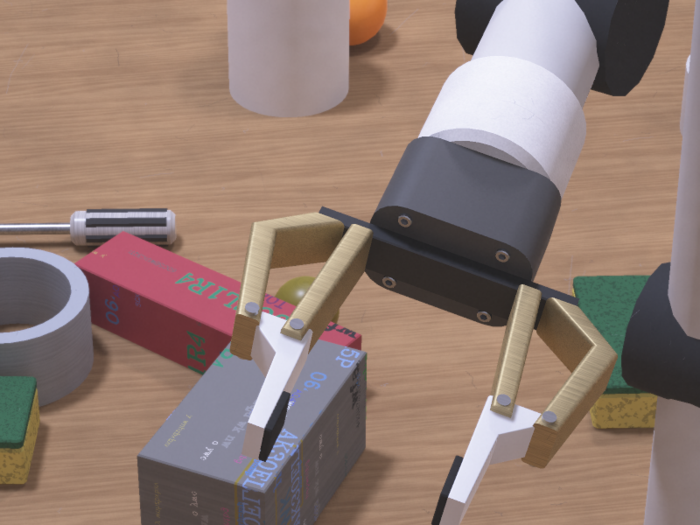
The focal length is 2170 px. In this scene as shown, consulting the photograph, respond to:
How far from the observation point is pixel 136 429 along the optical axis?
1.217m

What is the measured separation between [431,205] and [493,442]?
0.297ft

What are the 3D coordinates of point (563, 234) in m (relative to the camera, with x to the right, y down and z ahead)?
(0.136, -0.018, 1.384)

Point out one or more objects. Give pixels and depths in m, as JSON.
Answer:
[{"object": "screwdriver", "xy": [106, 226], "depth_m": 1.354}]

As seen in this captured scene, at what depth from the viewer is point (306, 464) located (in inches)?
43.99

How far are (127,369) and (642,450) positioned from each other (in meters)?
0.300

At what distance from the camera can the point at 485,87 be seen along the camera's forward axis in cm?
74.9

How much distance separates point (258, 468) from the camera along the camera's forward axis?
1084mm

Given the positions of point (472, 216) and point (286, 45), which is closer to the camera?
point (472, 216)

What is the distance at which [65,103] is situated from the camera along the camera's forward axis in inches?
59.74

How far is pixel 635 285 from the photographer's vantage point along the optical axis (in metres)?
1.282

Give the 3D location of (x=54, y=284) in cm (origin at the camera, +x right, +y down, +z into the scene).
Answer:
(-17.3, 1.3, 127.3)

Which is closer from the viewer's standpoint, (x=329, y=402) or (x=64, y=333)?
(x=329, y=402)

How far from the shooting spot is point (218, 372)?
3.771 feet

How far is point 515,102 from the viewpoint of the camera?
0.743 m

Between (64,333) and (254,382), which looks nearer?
(254,382)

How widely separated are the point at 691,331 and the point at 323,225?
0.881 feet

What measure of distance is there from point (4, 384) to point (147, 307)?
0.341ft
